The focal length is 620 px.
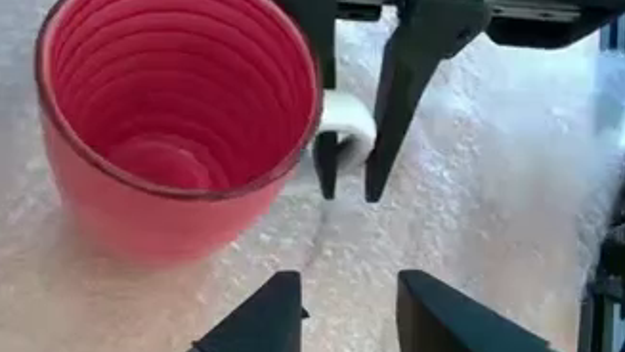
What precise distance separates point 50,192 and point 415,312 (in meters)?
0.21

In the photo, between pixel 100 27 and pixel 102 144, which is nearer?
pixel 100 27

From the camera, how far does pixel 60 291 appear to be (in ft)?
0.79

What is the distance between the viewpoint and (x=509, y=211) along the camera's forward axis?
329 millimetres

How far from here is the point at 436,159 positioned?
33.3cm

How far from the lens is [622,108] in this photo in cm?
40.1

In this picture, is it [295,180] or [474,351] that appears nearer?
[474,351]

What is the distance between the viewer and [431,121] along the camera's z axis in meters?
0.35

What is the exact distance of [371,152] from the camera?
0.794 ft

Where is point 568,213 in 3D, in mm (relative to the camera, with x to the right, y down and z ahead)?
(137, 20, 341)

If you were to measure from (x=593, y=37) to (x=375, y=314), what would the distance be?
276 millimetres

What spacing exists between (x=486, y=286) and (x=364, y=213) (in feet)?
0.22

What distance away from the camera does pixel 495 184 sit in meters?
0.34

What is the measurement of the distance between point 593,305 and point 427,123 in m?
0.13

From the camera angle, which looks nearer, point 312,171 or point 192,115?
point 192,115

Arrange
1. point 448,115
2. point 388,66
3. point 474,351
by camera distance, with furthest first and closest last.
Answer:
1. point 448,115
2. point 388,66
3. point 474,351

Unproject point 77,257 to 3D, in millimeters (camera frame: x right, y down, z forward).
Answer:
(-97, 33, 249)

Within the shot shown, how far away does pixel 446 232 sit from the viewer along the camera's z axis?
1.017 feet

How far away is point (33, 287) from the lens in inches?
9.34

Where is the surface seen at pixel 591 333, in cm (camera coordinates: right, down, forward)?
(13.7, 7.8, 31.1)

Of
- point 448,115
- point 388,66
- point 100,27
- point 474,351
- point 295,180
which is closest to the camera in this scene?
point 474,351

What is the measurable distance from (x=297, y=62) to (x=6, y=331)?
149 millimetres
